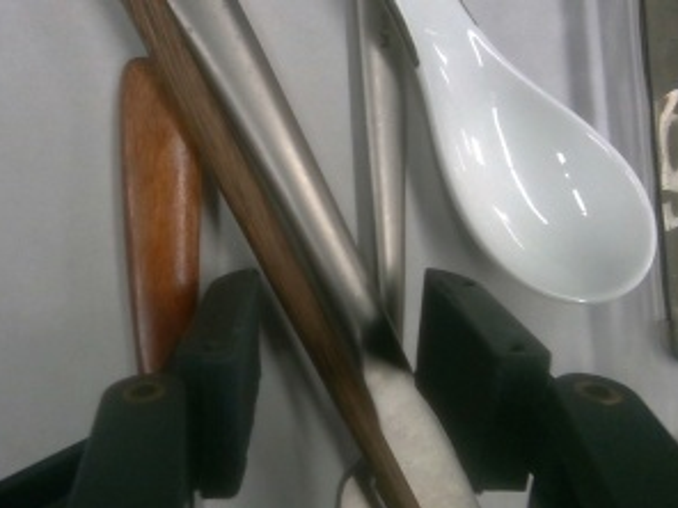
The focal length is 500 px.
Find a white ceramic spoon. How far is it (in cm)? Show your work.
Position in the image: (546, 188)
Endpoints: (417, 68), (634, 285)
Size in pixels = sqrt((634 - 417)**2 + (285 - 68)**2) = 307 px
Real size ~ 6.7 cm
Distance = focal length * real size / size in pixels = 500 * 6.7 / 307 = 10.9 cm
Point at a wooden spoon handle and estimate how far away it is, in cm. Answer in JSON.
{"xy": [161, 170], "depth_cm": 9.8}
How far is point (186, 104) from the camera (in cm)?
8.4
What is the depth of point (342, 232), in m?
0.091
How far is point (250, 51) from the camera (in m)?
0.087
